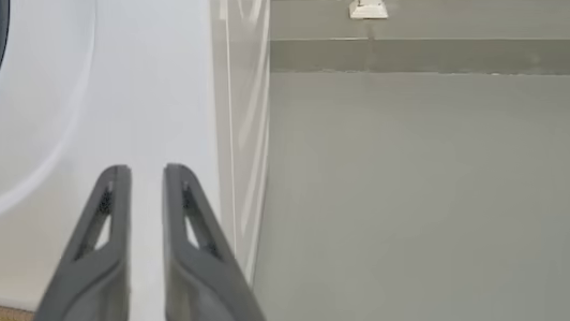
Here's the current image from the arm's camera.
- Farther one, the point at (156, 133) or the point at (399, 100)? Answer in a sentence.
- Looking at the point at (156, 133) and the point at (399, 100), the one further back is the point at (399, 100).
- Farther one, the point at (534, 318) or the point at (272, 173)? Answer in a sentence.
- Looking at the point at (534, 318) and the point at (272, 173), the one further back is the point at (272, 173).
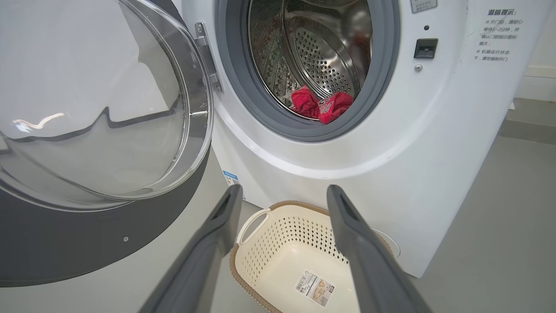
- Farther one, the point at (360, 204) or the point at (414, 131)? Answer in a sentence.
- Looking at the point at (360, 204) and the point at (414, 131), the one further back is the point at (360, 204).
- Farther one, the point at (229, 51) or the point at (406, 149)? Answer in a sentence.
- Looking at the point at (229, 51) and the point at (406, 149), the one further back is the point at (229, 51).
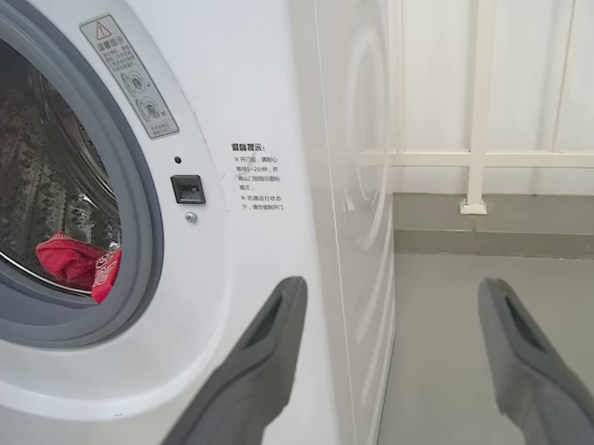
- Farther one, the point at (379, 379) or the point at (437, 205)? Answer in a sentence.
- Looking at the point at (379, 379) and the point at (437, 205), the one further back is the point at (437, 205).
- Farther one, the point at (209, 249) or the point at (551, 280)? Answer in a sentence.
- Looking at the point at (209, 249) and the point at (551, 280), the one further back is the point at (551, 280).
